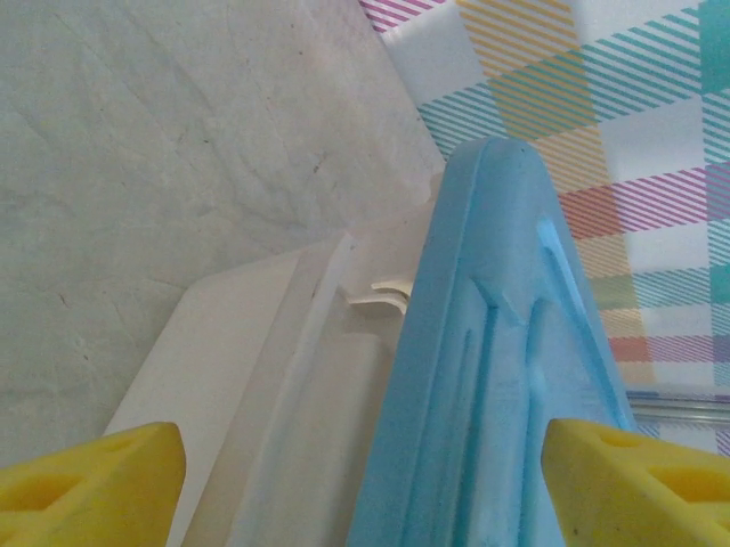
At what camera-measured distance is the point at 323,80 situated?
358 mm

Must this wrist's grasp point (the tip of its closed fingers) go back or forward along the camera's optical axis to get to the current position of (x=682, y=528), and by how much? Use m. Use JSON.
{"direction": "back", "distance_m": 0.038}

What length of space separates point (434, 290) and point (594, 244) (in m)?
0.57

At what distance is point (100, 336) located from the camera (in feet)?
0.67

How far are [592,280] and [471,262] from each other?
24.85 inches

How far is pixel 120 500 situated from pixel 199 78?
0.25 metres

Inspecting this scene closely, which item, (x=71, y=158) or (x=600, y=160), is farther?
(x=600, y=160)

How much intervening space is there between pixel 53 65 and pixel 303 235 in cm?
17.0

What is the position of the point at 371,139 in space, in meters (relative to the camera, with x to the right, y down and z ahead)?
(0.012, -0.124, 0.409)

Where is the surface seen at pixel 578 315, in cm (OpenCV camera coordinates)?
(9.3, 1.7, 18.7)

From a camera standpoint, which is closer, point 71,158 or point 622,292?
point 71,158

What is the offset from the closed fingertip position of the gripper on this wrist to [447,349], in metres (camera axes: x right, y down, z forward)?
(0.019, -0.019, 0.005)

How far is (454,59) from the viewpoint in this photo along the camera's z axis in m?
0.45

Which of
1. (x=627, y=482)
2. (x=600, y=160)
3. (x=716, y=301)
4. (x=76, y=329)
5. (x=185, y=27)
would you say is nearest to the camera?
(x=627, y=482)

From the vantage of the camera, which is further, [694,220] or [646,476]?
[694,220]

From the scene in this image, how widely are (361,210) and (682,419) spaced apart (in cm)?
85.2

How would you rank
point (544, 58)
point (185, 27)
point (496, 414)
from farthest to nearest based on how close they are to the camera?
point (544, 58), point (185, 27), point (496, 414)

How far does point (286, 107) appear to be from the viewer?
0.32 meters

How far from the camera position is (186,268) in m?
0.24

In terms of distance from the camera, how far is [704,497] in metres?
0.07

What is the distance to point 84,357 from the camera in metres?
0.20

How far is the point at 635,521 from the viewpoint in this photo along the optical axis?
64mm

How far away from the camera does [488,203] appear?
0.12 m

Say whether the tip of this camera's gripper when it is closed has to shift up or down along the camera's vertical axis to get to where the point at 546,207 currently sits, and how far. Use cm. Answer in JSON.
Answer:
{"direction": "up", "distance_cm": 5.7}

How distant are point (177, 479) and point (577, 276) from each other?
155 mm

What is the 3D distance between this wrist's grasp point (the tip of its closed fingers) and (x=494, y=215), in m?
0.07

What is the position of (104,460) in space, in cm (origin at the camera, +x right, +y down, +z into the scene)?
(-4.1, 3.0, 7.2)
